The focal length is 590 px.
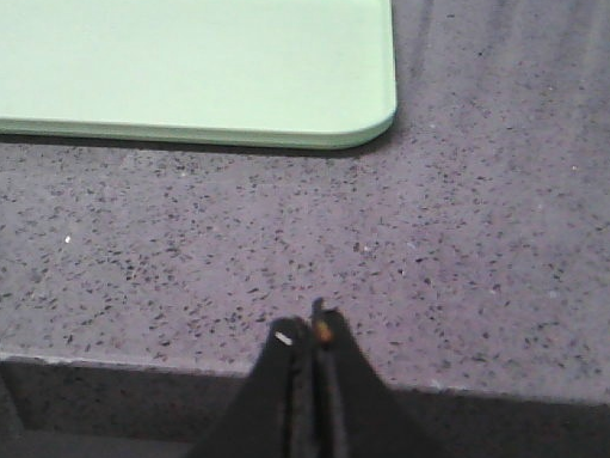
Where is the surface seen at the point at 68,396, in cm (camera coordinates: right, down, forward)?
(-7.3, 5.2, 18.5)

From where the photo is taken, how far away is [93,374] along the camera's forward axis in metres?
0.180

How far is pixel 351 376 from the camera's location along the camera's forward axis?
89mm

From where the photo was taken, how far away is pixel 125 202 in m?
0.245

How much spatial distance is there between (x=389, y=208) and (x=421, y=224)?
0.051 feet

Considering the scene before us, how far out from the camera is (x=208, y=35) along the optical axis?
1.310 ft

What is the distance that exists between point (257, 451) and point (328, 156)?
214 mm

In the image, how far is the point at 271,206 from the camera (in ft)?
0.798

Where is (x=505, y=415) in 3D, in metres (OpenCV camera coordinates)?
(0.058, 0.053, 0.174)

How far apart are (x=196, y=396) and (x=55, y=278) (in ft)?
0.229

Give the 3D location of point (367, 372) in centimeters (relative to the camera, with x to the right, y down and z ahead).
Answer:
(0.9, 2.2, 9.1)

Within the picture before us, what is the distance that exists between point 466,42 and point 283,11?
140 millimetres

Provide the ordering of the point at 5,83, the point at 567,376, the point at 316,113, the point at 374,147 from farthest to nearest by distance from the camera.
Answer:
the point at 5,83 → the point at 316,113 → the point at 374,147 → the point at 567,376

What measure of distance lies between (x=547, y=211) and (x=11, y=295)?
204 millimetres

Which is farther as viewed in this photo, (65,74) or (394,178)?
(65,74)

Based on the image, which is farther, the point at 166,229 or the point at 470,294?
the point at 166,229

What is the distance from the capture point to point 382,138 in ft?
0.950

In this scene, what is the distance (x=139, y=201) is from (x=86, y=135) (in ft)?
0.192

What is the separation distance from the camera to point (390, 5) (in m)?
0.427

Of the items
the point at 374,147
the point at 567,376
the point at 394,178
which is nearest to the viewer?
the point at 567,376

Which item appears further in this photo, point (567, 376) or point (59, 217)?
point (59, 217)

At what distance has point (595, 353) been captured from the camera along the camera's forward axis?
0.182 metres

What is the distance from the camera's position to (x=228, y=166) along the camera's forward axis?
0.268 meters
